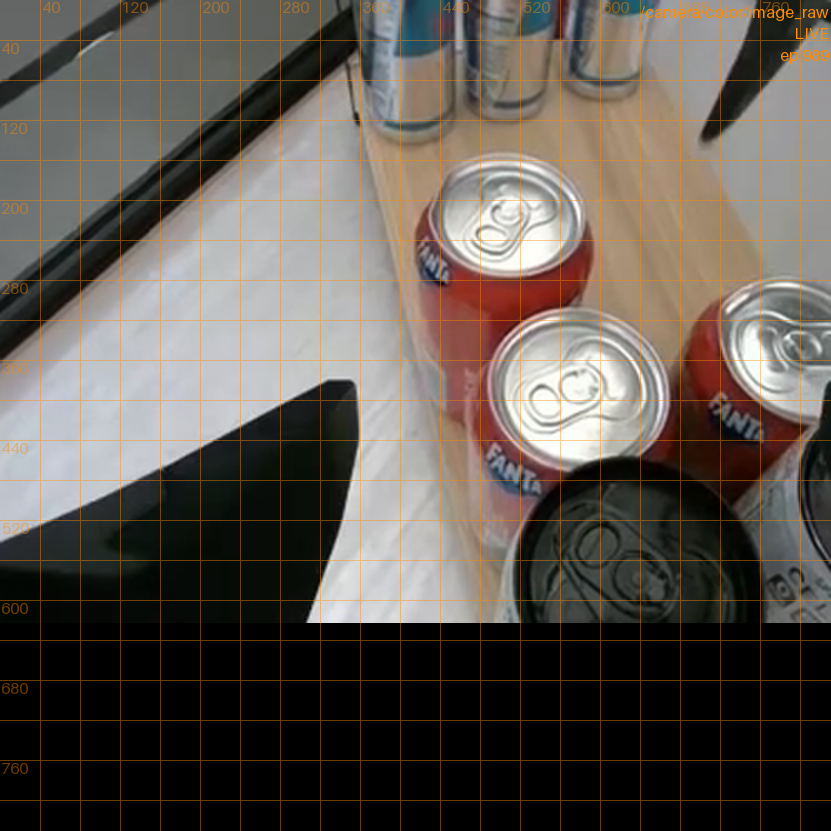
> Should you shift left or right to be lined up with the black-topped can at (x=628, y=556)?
right
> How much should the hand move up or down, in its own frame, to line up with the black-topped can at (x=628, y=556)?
down by 2.1 in
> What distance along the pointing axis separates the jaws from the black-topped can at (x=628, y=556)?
1.2 in
